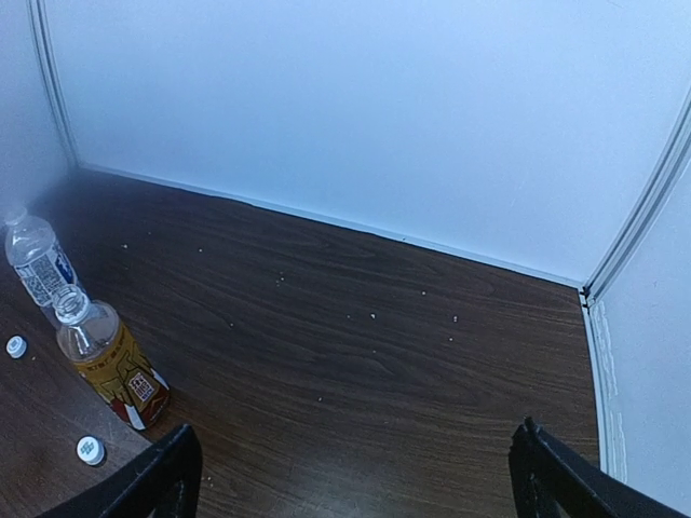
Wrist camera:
would 100 mm of forward travel leave the gripper short of the bottle at 94,339
Return a boolean. true
Exercise: find the lateral displacement from the fingertips to the white cap at 90,448. (Unit: mm) 279 mm left
If the gripper were to line up with the bottle at 94,339, would it shift left or right? left
Project the fingertip-to-white cap at 90,448 vector onto the approach axis: how long is it (mm)? approximately 115 mm
up or down, tool frame, gripper line to the white cap at 90,448, how far
(Unit: mm) 214 mm down
